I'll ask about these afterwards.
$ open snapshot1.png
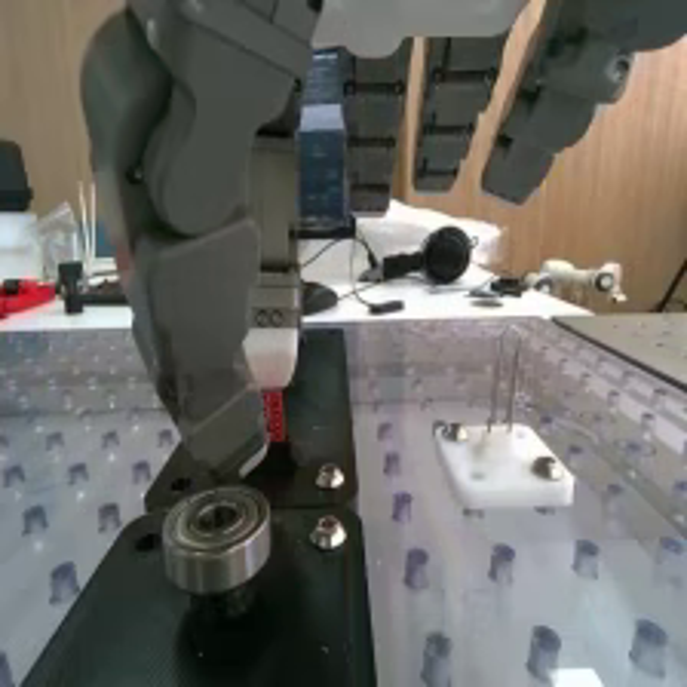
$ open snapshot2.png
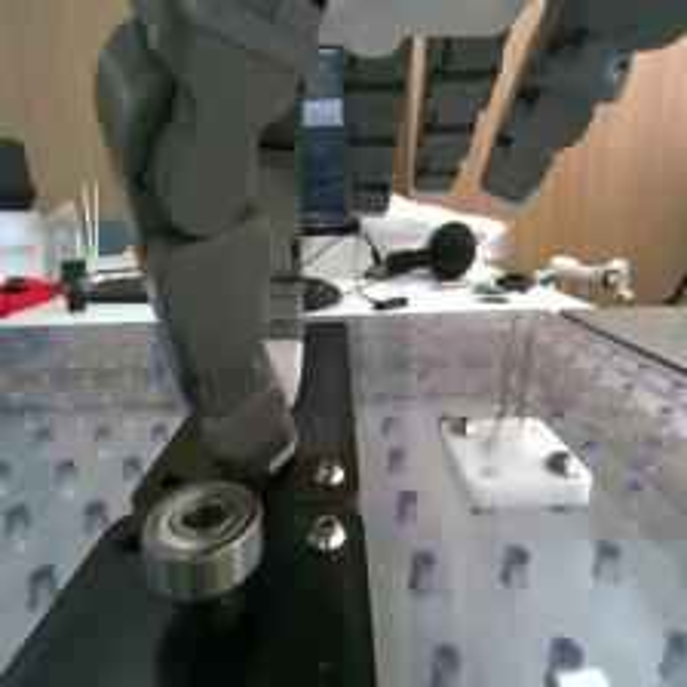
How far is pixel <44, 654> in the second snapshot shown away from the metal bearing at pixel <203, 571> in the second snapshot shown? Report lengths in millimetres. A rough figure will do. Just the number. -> 33
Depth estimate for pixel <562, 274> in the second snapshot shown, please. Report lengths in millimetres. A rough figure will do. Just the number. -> 2321
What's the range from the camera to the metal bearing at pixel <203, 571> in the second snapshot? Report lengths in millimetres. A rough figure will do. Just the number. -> 78
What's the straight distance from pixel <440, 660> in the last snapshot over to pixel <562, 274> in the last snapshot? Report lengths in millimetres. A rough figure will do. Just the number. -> 2545
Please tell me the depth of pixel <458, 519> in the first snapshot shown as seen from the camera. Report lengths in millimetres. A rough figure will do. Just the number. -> 135
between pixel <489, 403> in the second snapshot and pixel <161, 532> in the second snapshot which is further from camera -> pixel <489, 403> in the second snapshot
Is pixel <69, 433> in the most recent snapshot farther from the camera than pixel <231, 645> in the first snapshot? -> yes
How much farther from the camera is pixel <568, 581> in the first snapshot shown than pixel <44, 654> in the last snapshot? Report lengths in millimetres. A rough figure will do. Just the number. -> 33
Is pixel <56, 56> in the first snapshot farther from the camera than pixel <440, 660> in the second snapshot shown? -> yes
